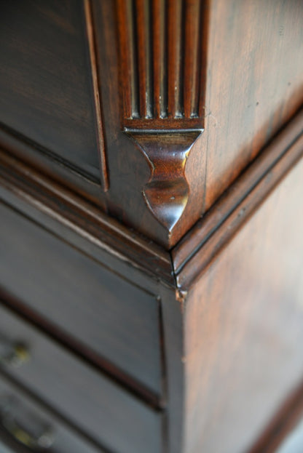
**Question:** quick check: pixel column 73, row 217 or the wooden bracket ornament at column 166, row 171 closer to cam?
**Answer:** the wooden bracket ornament at column 166, row 171

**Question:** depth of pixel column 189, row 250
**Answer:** about 0.590m

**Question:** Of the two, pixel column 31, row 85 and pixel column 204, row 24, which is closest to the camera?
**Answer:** pixel column 204, row 24

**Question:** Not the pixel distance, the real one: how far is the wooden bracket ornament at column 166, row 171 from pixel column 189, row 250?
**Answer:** about 0.077m

